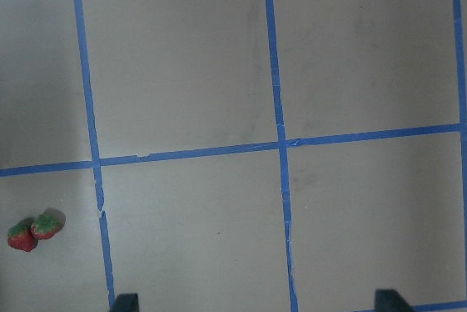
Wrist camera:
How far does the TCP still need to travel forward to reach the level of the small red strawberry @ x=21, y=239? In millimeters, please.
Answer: About 318 mm.
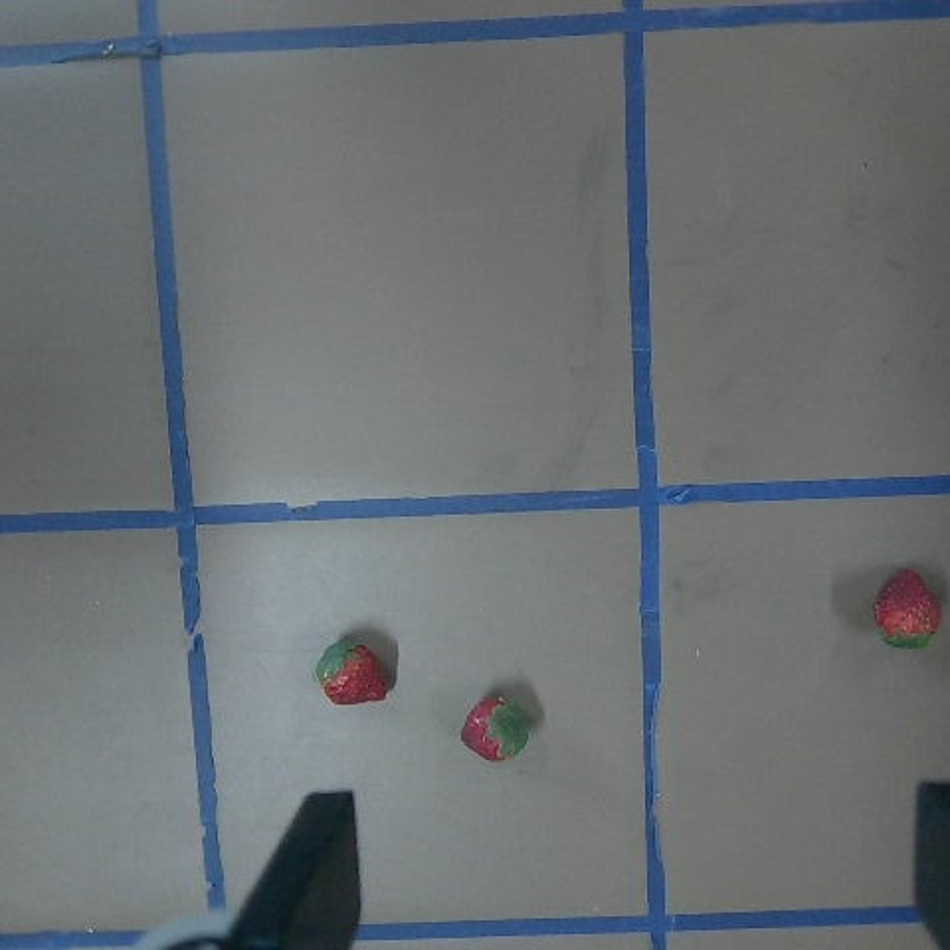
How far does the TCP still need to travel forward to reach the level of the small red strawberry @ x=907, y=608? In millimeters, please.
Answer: About 300 mm.
